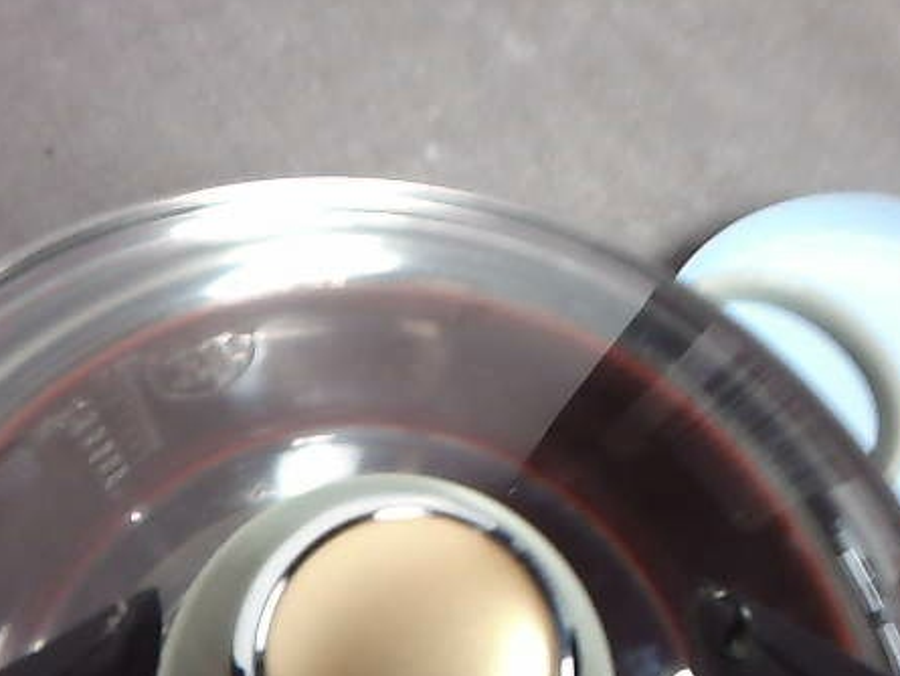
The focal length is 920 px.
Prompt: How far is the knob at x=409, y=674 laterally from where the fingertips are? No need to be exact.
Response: Left: 2 mm.

